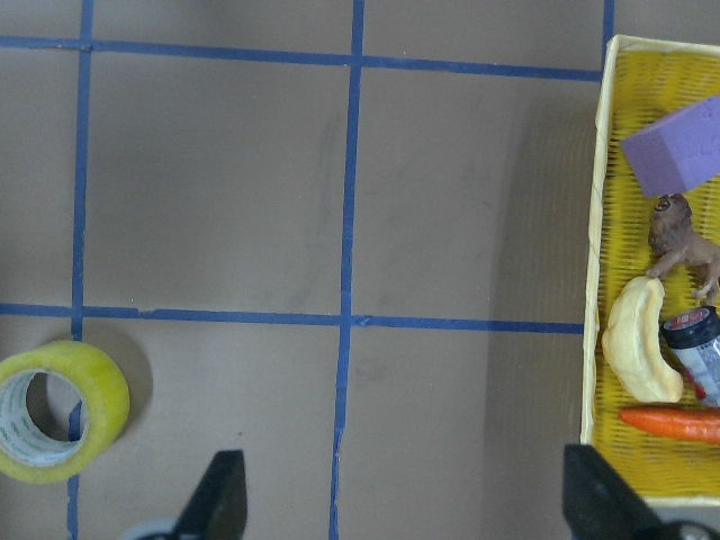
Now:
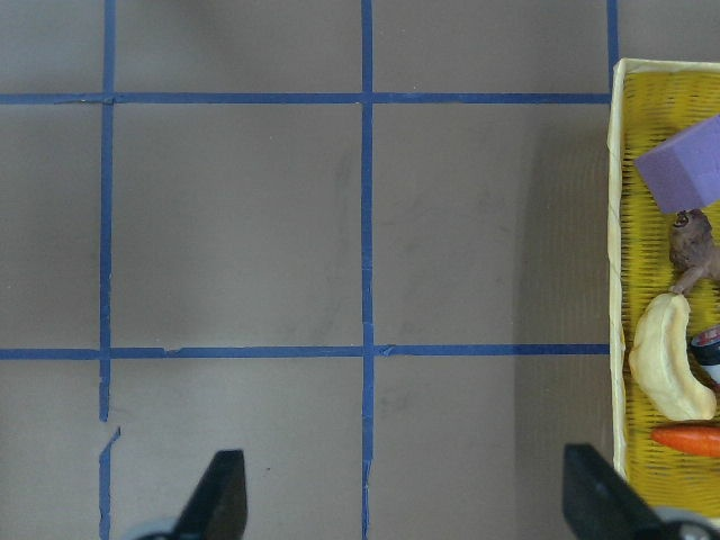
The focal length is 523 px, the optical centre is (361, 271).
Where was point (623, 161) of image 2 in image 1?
[610, 141]
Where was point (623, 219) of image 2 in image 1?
[606, 201]
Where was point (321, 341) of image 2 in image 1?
[297, 308]
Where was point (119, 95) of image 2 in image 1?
[97, 42]
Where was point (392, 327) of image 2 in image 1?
[370, 298]
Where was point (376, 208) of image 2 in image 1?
[359, 176]
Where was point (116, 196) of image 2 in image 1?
[91, 150]
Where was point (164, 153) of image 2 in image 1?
[143, 108]
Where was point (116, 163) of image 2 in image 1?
[92, 116]
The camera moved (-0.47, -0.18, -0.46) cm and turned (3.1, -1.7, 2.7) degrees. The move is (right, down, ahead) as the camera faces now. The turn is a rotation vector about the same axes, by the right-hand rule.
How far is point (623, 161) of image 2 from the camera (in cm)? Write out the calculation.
Same point in image 1: (610, 141)
Lens distortion: small
Corrected for the turn = (610, 141) rotated by (-3.1, 1.7, -2.7) degrees = (620, 157)
Disparity in y = 157 − 161 = -4 px, too small to triangulate
Depth ≈ 49.3 cm
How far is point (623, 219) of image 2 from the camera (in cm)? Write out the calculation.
Same point in image 1: (606, 201)
Lens distortion: small
Corrected for the turn = (606, 201) rotated by (-3.1, 1.7, -2.7) degrees = (621, 217)
Disparity in x = 621 − 623 = -2 px, too small to triangulate
Depth ≈ 49.2 cm
